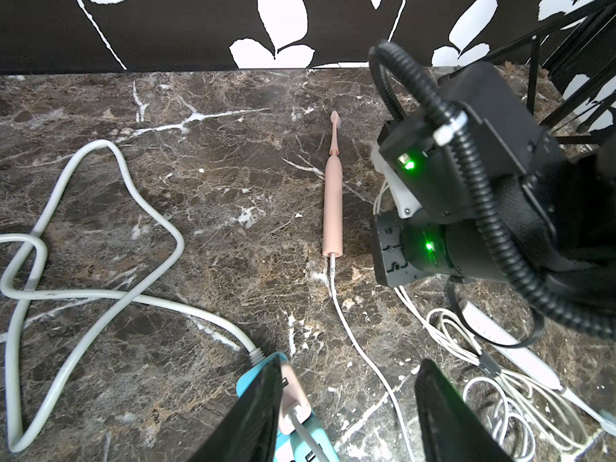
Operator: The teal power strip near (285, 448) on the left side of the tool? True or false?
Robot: True.
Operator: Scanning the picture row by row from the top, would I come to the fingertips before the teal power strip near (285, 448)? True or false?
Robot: True.
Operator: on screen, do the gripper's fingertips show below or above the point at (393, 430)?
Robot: Above.
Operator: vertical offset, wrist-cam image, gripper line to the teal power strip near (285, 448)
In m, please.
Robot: 0.163 m down.
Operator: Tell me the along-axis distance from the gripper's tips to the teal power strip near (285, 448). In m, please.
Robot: 0.050 m.
